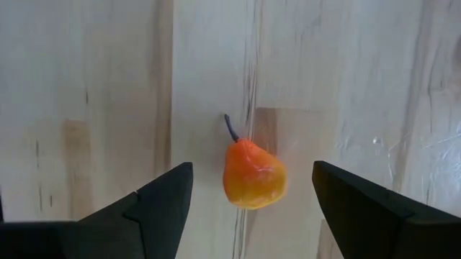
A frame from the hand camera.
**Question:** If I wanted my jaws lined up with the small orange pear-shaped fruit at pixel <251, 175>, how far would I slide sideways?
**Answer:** left by 3mm

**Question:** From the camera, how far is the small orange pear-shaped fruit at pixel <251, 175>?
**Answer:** 104mm

